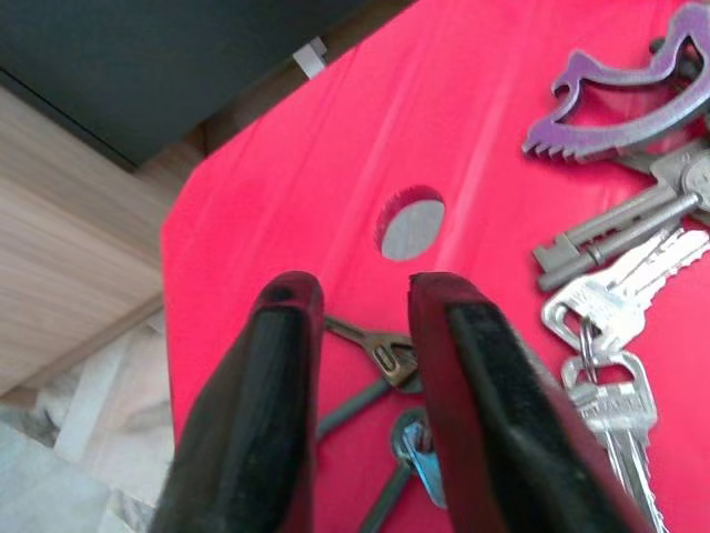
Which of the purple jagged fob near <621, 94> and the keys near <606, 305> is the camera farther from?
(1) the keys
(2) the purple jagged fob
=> 2
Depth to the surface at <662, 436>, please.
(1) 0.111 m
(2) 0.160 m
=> 1
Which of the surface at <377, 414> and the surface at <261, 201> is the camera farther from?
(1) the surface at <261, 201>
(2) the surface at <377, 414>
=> 1
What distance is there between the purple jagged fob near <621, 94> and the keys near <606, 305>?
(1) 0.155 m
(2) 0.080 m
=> 2
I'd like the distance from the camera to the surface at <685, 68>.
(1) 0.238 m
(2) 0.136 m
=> 2
